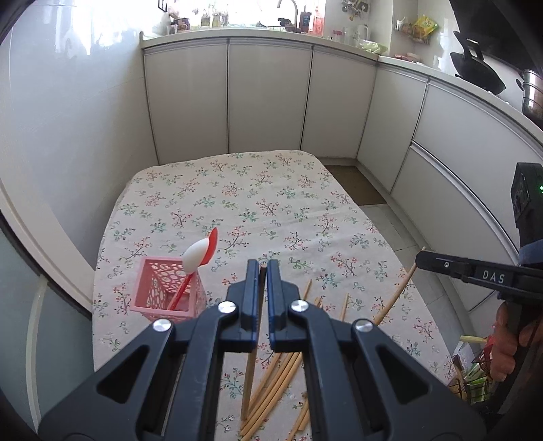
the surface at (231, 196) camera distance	49.5 cm
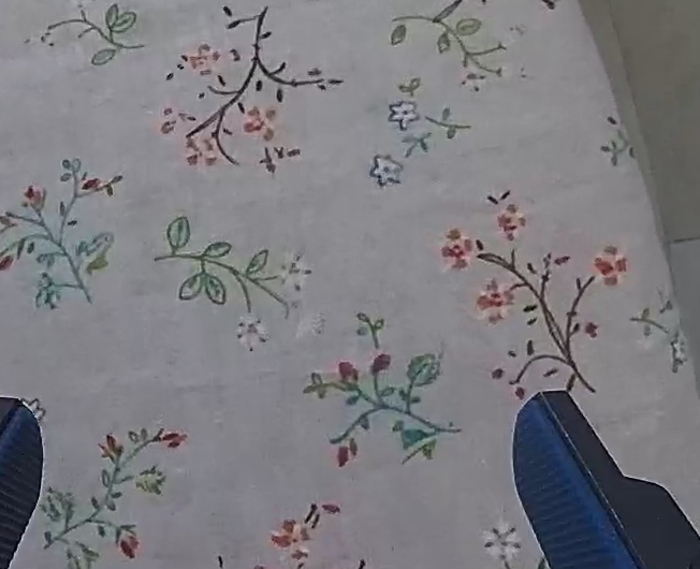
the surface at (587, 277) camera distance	22.2 cm
